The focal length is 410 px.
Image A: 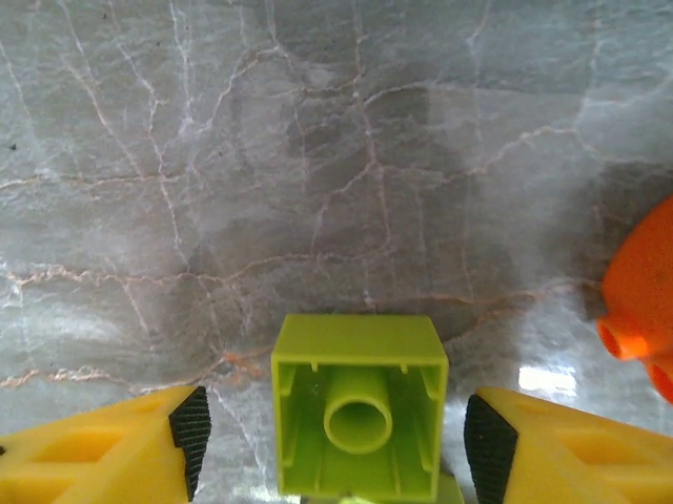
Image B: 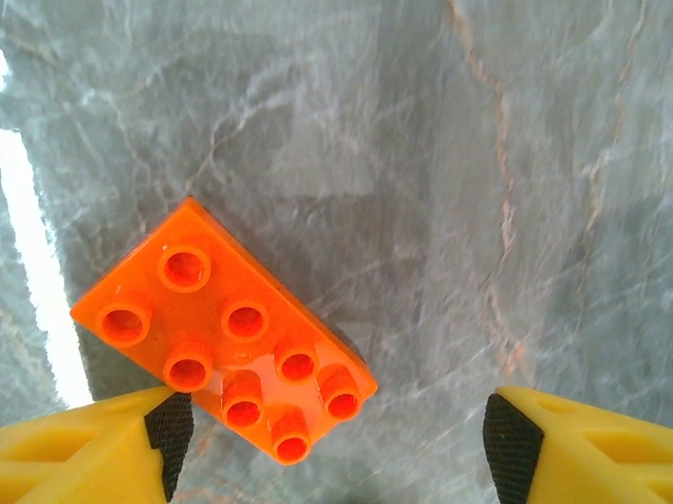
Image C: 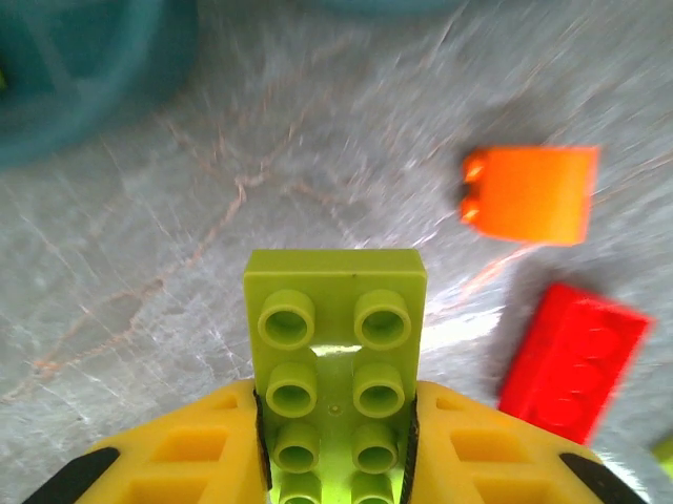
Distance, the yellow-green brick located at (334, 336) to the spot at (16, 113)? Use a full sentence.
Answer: The direct distance between the yellow-green brick located at (334, 336) and the spot at (16, 113) works out to 6.2 inches.
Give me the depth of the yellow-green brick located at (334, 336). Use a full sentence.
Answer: In this image, the depth of the yellow-green brick located at (334, 336) is roughly 3.0 inches.
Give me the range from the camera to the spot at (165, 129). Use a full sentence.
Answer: The photo places the spot at (165, 129) at a depth of 6.2 inches.
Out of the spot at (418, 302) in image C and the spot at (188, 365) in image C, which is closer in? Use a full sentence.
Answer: Between the spot at (188, 365) in image C and the spot at (418, 302) in image C, the nearer to the camera turns out to be the spot at (418, 302) in image C.
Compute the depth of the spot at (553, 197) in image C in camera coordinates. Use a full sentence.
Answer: The z-distance from the camera to the spot at (553, 197) in image C is 5.3 inches.
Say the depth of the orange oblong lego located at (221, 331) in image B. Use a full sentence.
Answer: Measured from the camera, the orange oblong lego located at (221, 331) in image B is 3.4 inches away.
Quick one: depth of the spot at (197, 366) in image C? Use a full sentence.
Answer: The depth at the spot at (197, 366) in image C is 7.3 inches.
